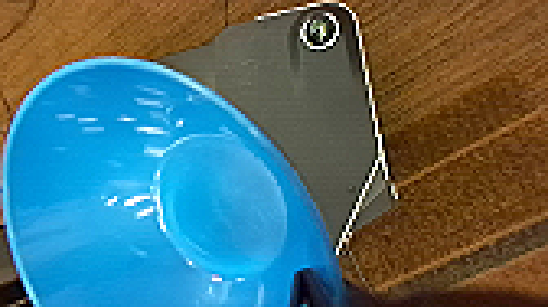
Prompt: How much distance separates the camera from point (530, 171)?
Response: 579 millimetres

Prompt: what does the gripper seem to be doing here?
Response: it seems to be handling a bowl above or next to a flat mat-like item.

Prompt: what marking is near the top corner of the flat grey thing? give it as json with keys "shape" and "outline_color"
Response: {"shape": "circle", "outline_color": "white"}

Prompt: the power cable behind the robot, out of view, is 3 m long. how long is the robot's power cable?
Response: 3 m long

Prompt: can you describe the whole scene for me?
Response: a shiny blue bowl is tipped so its inside faces the camera, filling much of the left side. behind it is a flat dark grey item with white edging and a round emblem near one corner. everything sits over a brown wooden surface.

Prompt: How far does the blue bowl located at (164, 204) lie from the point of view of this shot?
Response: 184 millimetres

